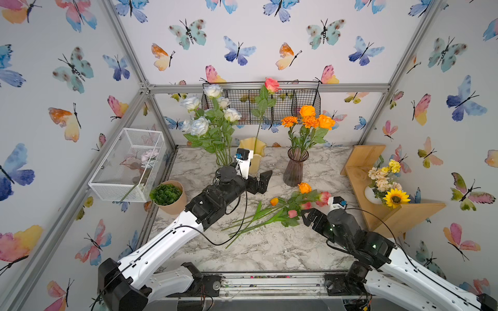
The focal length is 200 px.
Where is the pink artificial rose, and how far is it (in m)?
(264, 99), 0.852 m
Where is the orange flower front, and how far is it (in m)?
(308, 121), 0.819 m
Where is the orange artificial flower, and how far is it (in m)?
(325, 123), 0.814 m
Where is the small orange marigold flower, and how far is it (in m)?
(288, 121), 0.849 m
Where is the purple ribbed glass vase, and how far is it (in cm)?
(293, 174), 99.7 cm
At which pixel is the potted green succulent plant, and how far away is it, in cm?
(170, 196), 87.7 cm
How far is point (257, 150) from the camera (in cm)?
98.9
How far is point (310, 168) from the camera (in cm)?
113.6
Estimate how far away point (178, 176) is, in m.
1.10
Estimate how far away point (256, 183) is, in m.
0.61
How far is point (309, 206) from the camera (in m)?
0.93
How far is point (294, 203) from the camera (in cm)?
94.5
